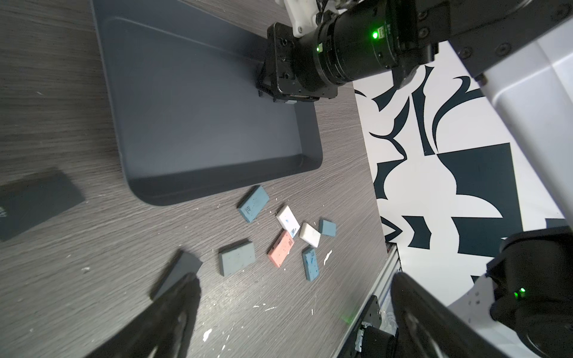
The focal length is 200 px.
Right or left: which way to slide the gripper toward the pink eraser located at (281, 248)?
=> Left.
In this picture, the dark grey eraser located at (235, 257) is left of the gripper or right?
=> Left, that's it.
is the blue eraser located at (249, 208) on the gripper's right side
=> nope
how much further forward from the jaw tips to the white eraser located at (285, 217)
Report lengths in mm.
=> Still 190 millimeters.
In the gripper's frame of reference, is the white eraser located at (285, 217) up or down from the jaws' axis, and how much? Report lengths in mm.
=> Move the gripper 114 millimeters down.
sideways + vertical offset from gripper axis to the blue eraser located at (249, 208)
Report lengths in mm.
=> You'd move 56 millimeters left and 73 millimeters down.
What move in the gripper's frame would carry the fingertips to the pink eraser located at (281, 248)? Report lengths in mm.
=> It's 15 millimeters left, 145 millimeters down and 160 millimeters forward in the gripper's frame.
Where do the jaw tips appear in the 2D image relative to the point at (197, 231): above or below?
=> In the 2D image, the jaw tips are below the point at (197, 231).
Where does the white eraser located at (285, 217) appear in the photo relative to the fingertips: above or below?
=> In the photo, the white eraser located at (285, 217) is above the fingertips.
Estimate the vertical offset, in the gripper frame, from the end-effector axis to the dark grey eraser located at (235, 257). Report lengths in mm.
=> Move the gripper 111 millimeters down.
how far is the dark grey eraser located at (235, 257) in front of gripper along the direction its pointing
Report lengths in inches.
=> Around 4.5 inches forward.
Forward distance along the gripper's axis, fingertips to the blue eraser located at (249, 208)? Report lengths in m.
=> 0.157 meters.
